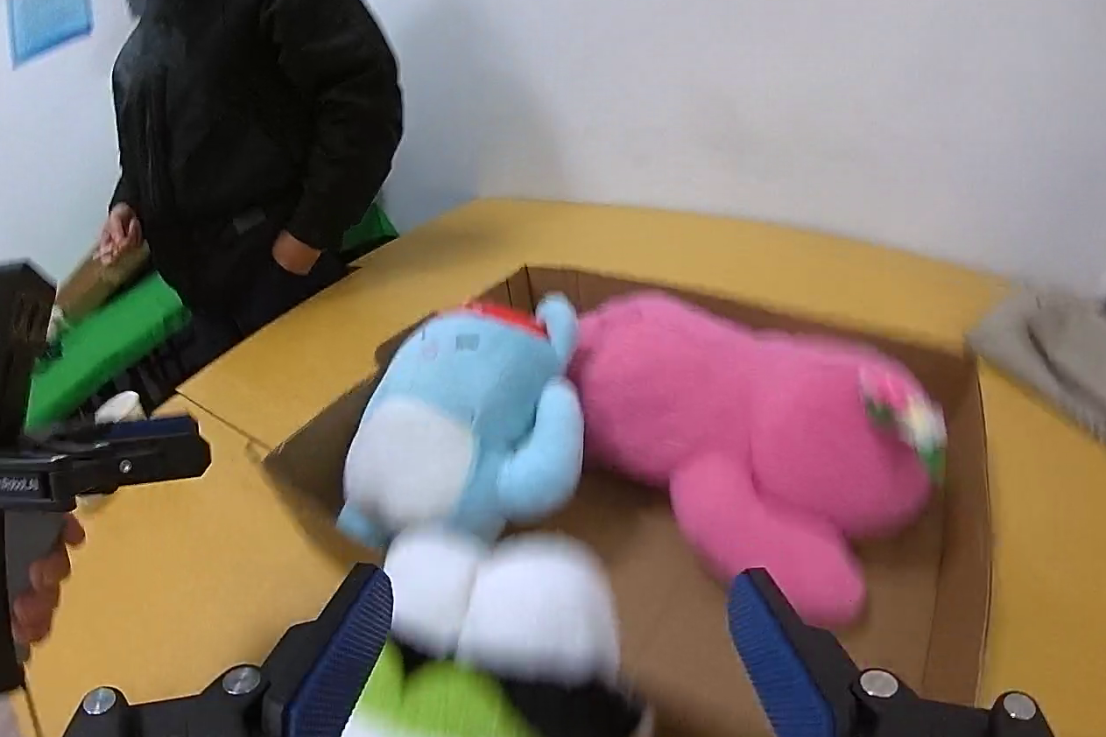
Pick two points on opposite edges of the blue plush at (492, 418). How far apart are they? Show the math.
Actual size ≈ 15.1 cm
Endpoints: (358, 426), (582, 414)
Size in the image = sqrt((582 - 358)^2 + (426 - 414)^2) = 224 px
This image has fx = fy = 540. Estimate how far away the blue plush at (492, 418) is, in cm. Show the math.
Depth = focal length * actual size / size in the image = 540 * 15.1 / 224 = 36.4 cm
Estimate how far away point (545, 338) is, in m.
0.365
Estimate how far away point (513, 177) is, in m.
1.131
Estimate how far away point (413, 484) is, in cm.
32.4
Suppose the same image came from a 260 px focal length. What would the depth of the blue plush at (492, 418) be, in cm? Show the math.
Depth = focal length * actual size / size in the image = 260 * 15.1 / 224 = 17.5 cm
